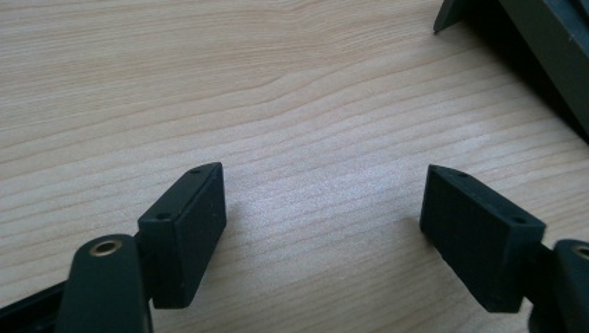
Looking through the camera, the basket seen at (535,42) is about 4.8 in away.
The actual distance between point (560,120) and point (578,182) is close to 1.2 in.
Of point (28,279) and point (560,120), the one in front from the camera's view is point (28,279).
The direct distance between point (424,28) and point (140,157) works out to 6.1 in.
